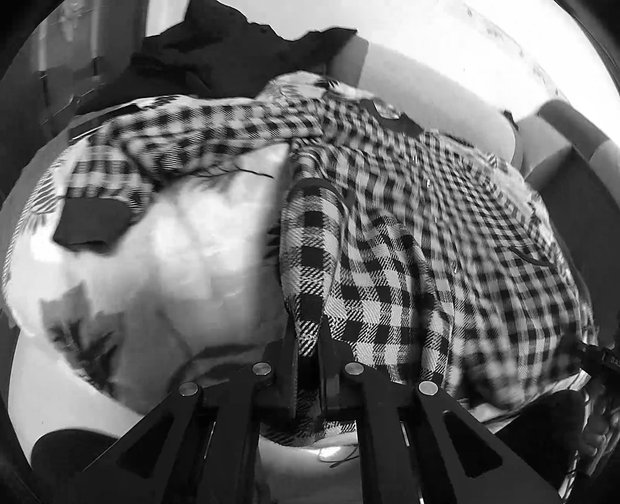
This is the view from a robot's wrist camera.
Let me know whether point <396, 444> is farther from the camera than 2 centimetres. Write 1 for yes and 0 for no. 1
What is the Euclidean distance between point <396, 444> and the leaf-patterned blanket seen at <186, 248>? Approx. 19.0 centimetres
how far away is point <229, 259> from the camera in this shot Approx. 18.4 centimetres
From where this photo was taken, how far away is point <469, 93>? Approx. 54.0 centimetres
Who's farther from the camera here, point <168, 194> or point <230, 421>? Point <168, 194>
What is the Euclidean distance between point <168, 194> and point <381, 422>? Approx. 24.3 centimetres
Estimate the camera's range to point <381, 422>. Approx. 5.0 centimetres
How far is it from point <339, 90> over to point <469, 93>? Approx. 51.0 centimetres
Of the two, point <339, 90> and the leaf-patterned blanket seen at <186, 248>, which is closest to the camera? The leaf-patterned blanket seen at <186, 248>
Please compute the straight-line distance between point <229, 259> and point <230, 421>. Approx. 14.7 centimetres
